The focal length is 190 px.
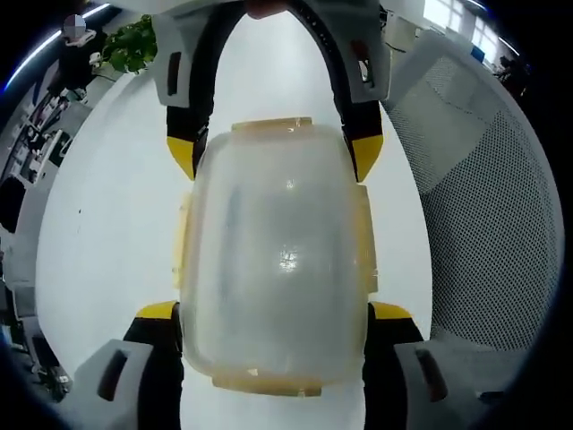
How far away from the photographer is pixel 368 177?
0.618 ft

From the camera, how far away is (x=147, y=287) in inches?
6.83

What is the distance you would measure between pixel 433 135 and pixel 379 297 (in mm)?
225

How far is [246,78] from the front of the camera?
0.291m

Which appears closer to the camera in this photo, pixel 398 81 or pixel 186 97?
pixel 186 97

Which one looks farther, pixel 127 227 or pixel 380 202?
pixel 127 227

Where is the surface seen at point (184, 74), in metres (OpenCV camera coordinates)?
(-0.053, -0.076, 0.070)

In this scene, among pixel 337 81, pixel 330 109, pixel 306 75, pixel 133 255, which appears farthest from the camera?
pixel 306 75

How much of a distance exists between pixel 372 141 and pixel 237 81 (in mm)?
315

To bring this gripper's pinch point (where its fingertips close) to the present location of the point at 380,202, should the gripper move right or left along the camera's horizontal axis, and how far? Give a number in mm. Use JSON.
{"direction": "right", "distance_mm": 102}

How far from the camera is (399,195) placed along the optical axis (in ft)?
0.578

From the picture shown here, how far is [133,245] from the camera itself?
195 millimetres

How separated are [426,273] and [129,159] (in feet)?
1.581

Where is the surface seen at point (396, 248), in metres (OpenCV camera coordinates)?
(0.109, 0.031, 0.158)

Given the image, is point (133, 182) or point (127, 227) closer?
point (127, 227)

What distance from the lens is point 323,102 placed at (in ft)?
0.783

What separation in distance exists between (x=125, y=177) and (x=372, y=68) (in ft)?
1.205

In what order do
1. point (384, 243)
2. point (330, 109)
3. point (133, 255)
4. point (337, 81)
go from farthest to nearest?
point (330, 109)
point (133, 255)
point (384, 243)
point (337, 81)

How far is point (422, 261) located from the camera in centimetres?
14.9

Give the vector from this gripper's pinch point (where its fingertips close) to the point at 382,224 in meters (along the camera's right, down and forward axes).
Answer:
(0.101, -0.042, 0.044)

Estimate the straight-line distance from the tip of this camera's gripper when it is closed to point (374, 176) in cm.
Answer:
15.4

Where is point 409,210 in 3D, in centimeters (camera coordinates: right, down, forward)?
(13.4, -0.7, 16.9)

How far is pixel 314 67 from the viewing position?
28.5 cm

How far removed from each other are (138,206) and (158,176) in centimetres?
5.3

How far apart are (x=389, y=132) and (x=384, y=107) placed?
9.2cm

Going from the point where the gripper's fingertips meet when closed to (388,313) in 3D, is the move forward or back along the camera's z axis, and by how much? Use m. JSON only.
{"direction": "back", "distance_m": 0.040}

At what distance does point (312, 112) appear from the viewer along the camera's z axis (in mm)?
232
